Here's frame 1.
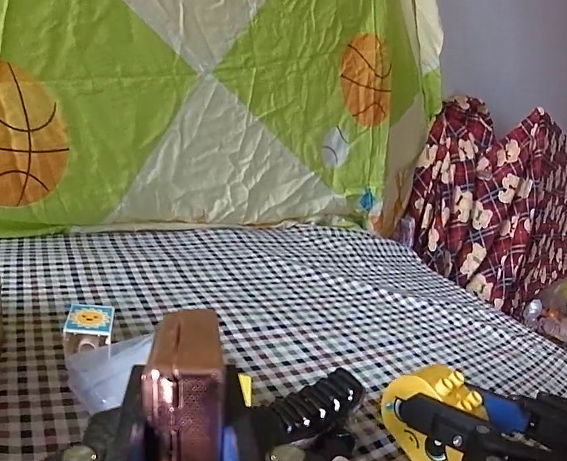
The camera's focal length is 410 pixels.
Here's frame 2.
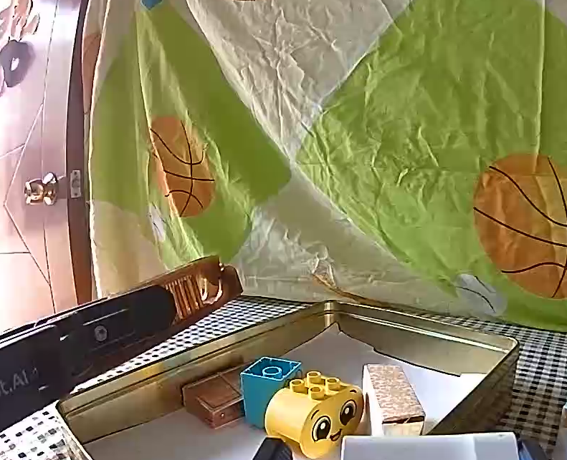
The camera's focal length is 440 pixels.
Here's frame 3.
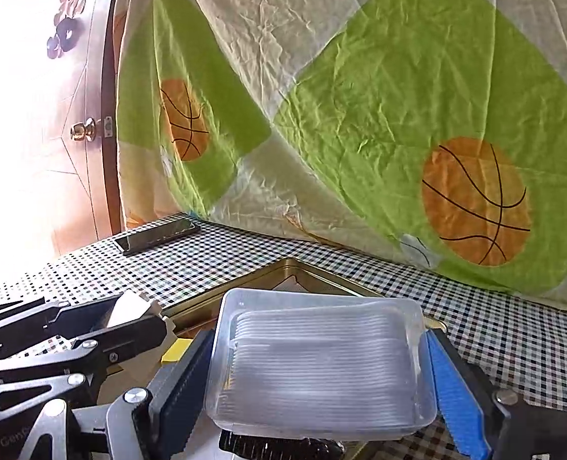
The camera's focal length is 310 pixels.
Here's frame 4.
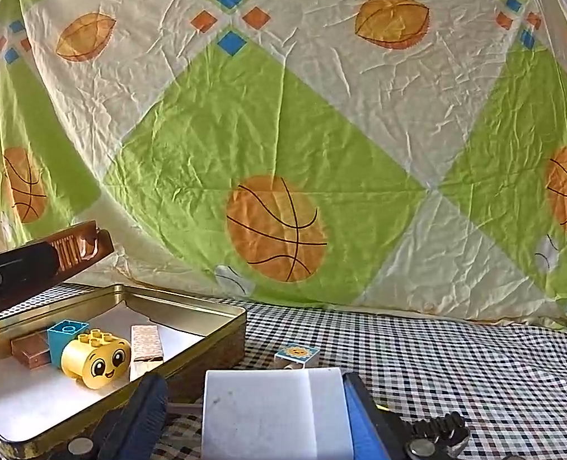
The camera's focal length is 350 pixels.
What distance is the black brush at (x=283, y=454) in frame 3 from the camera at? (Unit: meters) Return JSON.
{"result_m": 0.134}

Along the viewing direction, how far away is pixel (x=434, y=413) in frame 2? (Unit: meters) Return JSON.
{"result_m": 0.282}

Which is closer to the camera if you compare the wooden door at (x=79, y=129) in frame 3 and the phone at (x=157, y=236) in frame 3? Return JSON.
{"result": "phone"}

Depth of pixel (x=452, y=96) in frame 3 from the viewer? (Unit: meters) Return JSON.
{"result_m": 0.308}

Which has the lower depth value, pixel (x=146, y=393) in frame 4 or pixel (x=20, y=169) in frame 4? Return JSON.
{"result": "pixel (x=146, y=393) in frame 4"}

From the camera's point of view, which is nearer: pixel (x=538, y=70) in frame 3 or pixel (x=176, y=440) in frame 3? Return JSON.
{"result": "pixel (x=176, y=440) in frame 3"}

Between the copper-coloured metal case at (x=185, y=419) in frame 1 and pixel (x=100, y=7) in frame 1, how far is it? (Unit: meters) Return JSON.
{"result_m": 0.434}

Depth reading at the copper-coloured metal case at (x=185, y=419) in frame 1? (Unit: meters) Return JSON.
{"result_m": 0.086}

